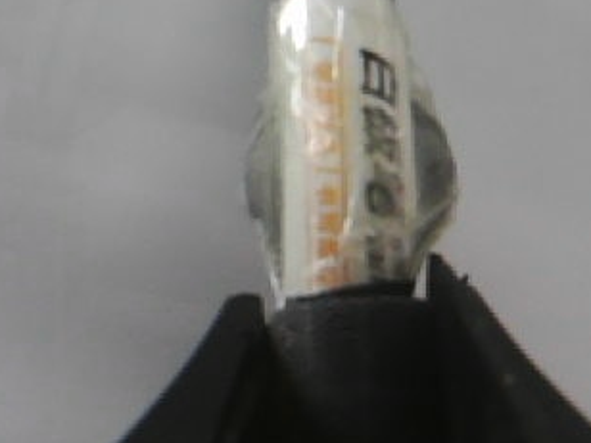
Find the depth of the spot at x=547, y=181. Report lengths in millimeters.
Approximately 179 mm
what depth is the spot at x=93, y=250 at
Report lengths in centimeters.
Approximately 21.0 cm
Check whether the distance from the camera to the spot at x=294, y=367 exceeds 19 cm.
No
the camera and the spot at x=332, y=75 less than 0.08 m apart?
No
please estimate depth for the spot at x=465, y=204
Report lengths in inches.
Approximately 7.3 in
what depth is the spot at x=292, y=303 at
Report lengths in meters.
Approximately 0.111 m
